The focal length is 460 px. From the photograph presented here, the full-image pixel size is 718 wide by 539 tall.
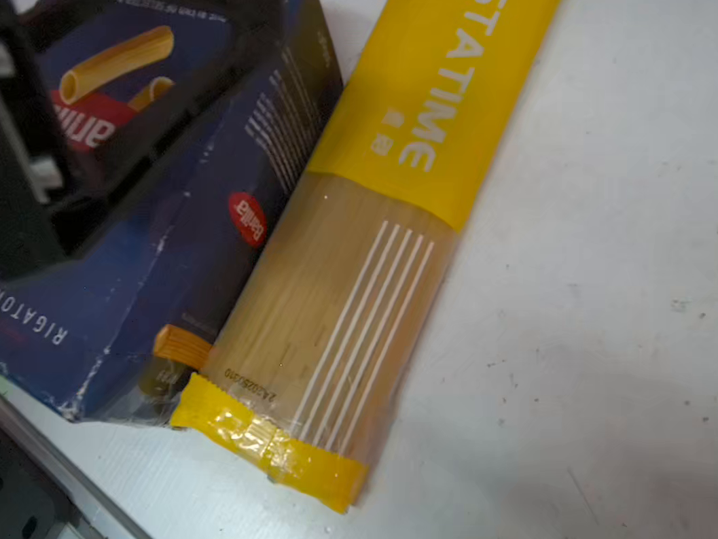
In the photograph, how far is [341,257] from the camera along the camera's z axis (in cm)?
20.5

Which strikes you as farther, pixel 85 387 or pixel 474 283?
pixel 474 283

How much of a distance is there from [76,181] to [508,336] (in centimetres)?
17.3

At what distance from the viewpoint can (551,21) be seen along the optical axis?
0.259 m

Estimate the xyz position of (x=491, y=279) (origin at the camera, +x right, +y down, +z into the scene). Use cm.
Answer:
(5.9, 0.6, 21.7)

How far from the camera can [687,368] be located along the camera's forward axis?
0.626 ft

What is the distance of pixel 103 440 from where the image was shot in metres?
0.221

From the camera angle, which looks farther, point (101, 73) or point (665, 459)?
point (101, 73)

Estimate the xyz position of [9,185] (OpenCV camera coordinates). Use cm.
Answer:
(-6.9, -1.5, 8.7)

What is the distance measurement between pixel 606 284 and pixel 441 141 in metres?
0.093

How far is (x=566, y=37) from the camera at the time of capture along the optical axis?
0.835ft

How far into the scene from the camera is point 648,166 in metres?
0.223

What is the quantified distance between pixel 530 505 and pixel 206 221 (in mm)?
167

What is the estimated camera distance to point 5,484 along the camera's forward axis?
0.693 ft

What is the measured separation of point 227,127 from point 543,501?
187 millimetres

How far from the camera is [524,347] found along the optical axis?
203 mm

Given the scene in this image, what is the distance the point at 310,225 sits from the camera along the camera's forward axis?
8.40 inches

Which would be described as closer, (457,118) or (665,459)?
(665,459)

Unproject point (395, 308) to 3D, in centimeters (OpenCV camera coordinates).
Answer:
(1.4, 1.6, 19.6)

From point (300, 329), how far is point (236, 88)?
0.333ft

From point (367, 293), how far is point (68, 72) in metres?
0.170

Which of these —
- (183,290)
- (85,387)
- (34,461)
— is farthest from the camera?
(34,461)

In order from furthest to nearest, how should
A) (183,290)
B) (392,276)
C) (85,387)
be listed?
(392,276), (183,290), (85,387)
